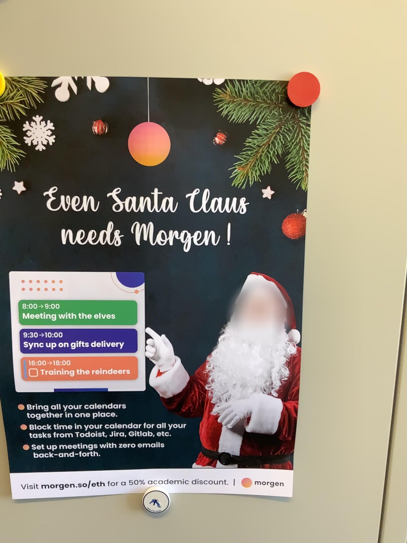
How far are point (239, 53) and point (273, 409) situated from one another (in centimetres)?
35

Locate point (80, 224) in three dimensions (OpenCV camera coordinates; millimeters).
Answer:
(-114, -38, 425)

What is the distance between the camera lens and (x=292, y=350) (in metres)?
0.45

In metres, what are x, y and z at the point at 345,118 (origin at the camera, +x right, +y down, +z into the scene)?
(0.13, -0.14, 0.42)

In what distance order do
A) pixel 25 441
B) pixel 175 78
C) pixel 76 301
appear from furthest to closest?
pixel 25 441 > pixel 76 301 > pixel 175 78

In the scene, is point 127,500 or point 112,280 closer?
point 112,280

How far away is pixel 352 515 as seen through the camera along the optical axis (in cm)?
50

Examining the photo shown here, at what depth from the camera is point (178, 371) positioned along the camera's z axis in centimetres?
45

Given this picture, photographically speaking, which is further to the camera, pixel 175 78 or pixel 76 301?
pixel 76 301

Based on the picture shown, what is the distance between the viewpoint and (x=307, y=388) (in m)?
0.47

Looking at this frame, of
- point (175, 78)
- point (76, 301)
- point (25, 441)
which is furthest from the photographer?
point (25, 441)

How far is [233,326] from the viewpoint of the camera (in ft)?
1.47

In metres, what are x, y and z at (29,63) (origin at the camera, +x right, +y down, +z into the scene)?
(-0.15, -0.18, 0.41)

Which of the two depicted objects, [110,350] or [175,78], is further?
[110,350]

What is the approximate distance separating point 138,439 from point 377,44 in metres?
0.45

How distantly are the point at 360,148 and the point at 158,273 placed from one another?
22cm

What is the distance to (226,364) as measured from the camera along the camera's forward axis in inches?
17.8

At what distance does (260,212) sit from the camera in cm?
43

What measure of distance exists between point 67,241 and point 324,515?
40cm

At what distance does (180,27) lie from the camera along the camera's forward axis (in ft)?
1.32

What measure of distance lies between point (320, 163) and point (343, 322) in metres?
0.16

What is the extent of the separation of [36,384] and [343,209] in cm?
35

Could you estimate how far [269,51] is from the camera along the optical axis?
0.41 m
